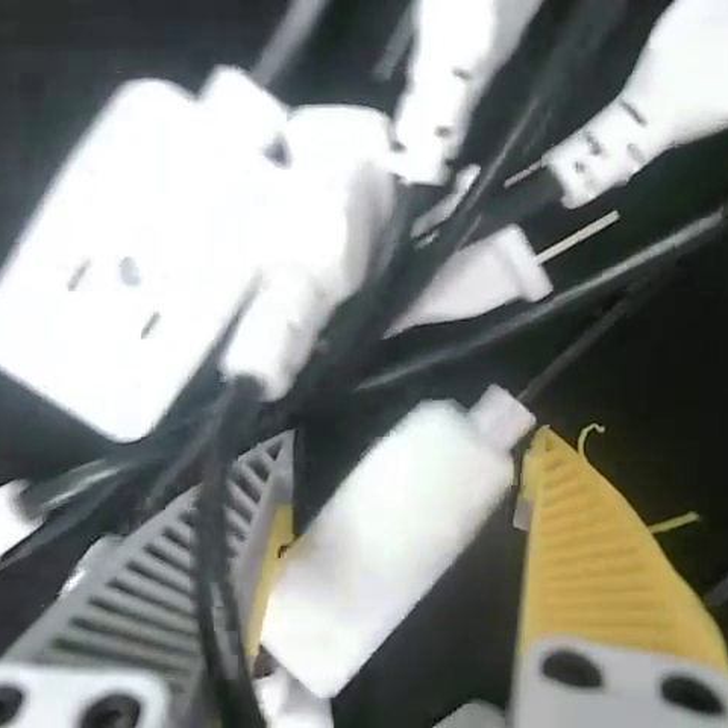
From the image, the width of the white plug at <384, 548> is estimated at 21 mm.
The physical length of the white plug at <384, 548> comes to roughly 56 mm.
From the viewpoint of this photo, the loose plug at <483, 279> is 102 mm away.
